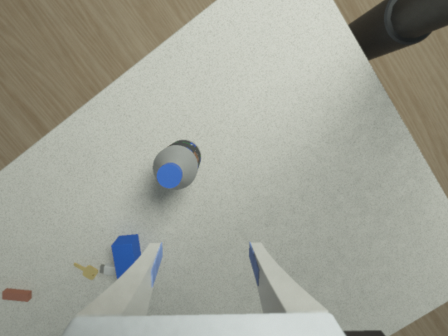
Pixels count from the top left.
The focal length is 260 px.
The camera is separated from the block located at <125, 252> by 0.465 metres.
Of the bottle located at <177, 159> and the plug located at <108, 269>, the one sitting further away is the plug.
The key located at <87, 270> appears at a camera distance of 0.509 metres.
